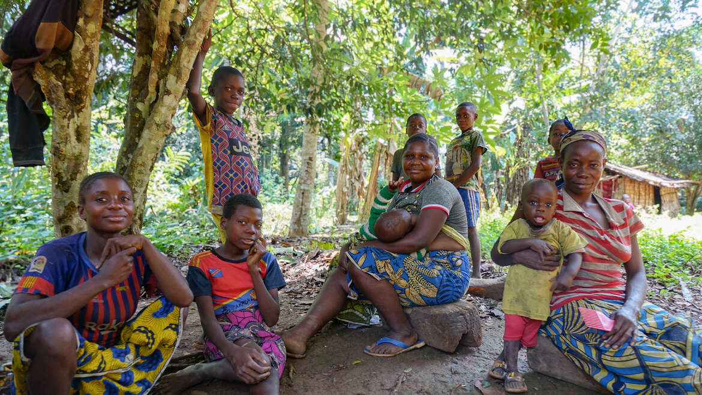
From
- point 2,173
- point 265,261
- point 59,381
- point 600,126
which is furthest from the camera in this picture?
point 600,126

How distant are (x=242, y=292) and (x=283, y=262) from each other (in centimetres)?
302

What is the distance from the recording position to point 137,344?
1.94 metres

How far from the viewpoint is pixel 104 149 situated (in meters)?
14.7

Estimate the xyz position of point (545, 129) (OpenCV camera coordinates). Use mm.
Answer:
(6167, -2154, 12352)

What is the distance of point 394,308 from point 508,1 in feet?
11.5

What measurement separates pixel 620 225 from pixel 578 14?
7.45 ft

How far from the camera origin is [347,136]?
6785 mm

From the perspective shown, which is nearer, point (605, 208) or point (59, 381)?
point (59, 381)

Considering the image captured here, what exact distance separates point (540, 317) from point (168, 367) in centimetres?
222

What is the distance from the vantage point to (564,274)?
2143mm

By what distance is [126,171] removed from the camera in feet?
8.63

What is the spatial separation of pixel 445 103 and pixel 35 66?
488 cm

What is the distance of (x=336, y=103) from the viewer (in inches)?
190

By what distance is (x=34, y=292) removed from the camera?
1.67m

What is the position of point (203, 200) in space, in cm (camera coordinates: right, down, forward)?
(-345, 7, 907)

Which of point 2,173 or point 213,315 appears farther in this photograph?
point 2,173

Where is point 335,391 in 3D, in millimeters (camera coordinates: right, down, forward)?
(-91, 1108, 2217)

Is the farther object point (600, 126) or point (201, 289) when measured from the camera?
point (600, 126)

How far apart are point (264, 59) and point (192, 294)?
5005 mm

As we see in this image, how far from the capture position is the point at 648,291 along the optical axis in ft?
14.1

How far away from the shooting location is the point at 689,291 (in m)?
4.27

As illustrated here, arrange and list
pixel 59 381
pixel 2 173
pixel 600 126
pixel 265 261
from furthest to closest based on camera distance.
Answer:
pixel 600 126 → pixel 2 173 → pixel 265 261 → pixel 59 381
